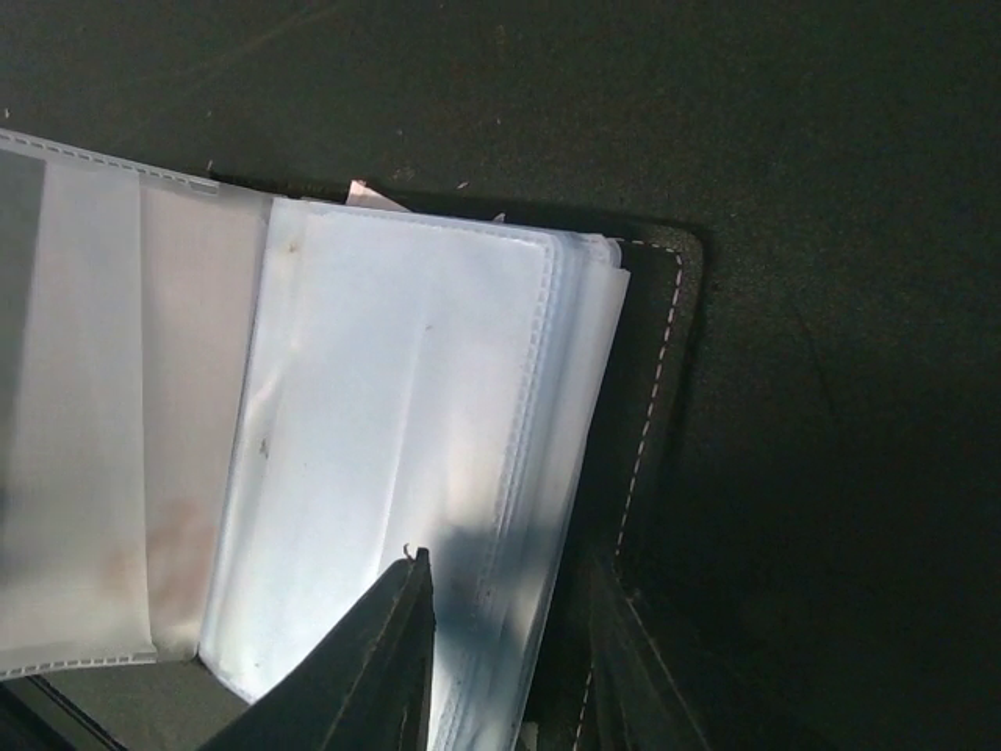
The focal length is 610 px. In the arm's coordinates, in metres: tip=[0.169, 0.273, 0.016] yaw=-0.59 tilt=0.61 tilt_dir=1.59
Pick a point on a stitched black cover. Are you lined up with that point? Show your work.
Stitched black cover: at (660, 391)
Where the gripper would land if lowered straight down: (511, 590)
Offset right in the image ≈ 0.022 m
Offset up in the image ≈ 0.030 m
Image right, in the arm's axes = (cos(yaw), sin(yaw)) = (cos(-0.59), sin(-0.59)) = (0.831, -0.556)
Image up, in the arm's axes = (-sin(yaw), cos(yaw)) = (0.556, 0.831)
Move = offset right × image right + offset up × image up = 0.022 × (0.831, -0.556) + 0.030 × (0.556, 0.831) = (0.035, 0.013) m
New position = tip + move = (0.169, 0.273) + (0.035, 0.013) = (0.204, 0.286) m
Length of the move = √(0.035² + 0.013²) = 0.037 m
Lined up (within 0.02 m)? 0.037 ≥ 0.02, so no
